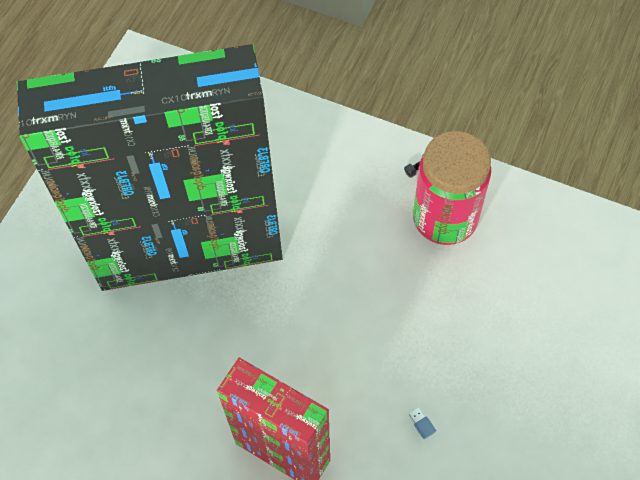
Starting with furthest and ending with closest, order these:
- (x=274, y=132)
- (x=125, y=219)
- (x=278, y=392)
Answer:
1. (x=274, y=132)
2. (x=125, y=219)
3. (x=278, y=392)

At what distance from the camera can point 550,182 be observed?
1.129 meters

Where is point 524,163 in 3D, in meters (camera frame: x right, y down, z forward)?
(0.436, -0.163, 2.102)

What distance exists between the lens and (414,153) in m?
1.150

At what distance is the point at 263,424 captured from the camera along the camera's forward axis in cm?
85.1

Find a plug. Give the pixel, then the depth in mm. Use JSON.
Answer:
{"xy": [422, 423], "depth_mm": 996}

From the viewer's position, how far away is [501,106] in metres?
2.168

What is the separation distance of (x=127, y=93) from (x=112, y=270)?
276 mm

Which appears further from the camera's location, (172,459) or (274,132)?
(274,132)

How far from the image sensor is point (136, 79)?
823 mm

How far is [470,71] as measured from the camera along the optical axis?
7.258ft

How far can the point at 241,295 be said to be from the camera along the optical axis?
1.072 meters

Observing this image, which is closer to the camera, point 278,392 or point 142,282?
point 278,392

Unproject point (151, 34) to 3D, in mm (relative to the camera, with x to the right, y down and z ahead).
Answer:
(-389, -475, 2275)

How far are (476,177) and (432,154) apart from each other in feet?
0.166

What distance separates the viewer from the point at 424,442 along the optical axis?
99.6cm

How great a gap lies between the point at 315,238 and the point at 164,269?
17.1 cm

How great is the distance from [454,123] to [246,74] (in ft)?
4.525
